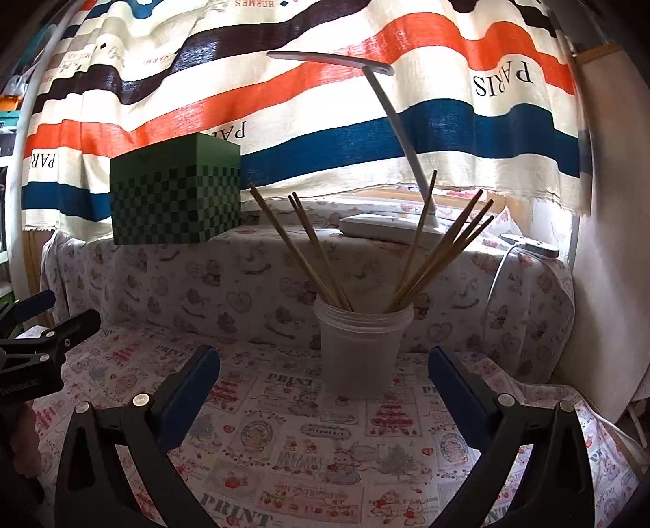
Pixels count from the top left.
Query: what is distance of the spot at pixel (429,408) to the camera
(a) 73 millimeters (b) 105 millimeters (c) 149 millimeters (d) 212 millimeters
Result: d
Query: what is distance of the spot at pixel (308,81) to the camera
(a) 307 millimeters (b) 189 millimeters
Result: a
Query: what is distance of the spot at pixel (412,84) to the camera
(a) 130 millimeters (b) 394 millimeters (c) 226 millimeters
Result: c
Query: what is distance of the spot at pixel (375,112) to the camera
(a) 670 millimeters (b) 451 millimeters (c) 303 millimeters (d) 204 millimeters
Result: c
Query: what is distance of the spot at pixel (301,83) to the camera
(a) 173 millimeters (b) 315 millimeters
Result: b
Query: what is distance of the spot at pixel (409,82) to the camera
(a) 130 millimeters (b) 229 millimeters (c) 74 millimeters (d) 42 millimeters
Result: b
Query: The spot at pixel (141,143) closer than 200 millimeters to the lens?
(a) Yes (b) No
Result: b
